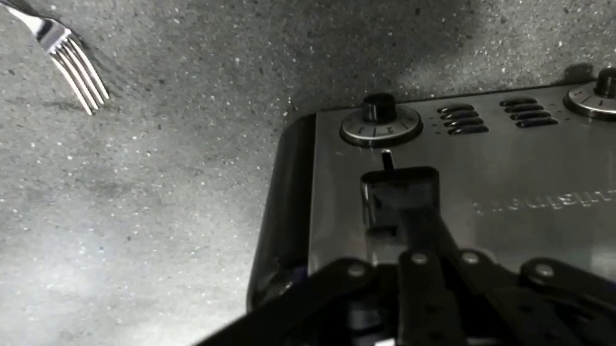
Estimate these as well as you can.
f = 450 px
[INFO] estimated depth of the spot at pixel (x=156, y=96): 32 cm.
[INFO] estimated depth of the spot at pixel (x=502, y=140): 25 cm.
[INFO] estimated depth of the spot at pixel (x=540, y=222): 19 cm.
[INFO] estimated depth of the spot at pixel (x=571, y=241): 18 cm.
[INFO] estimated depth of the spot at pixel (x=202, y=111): 32 cm.
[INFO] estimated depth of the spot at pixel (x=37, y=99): 32 cm.
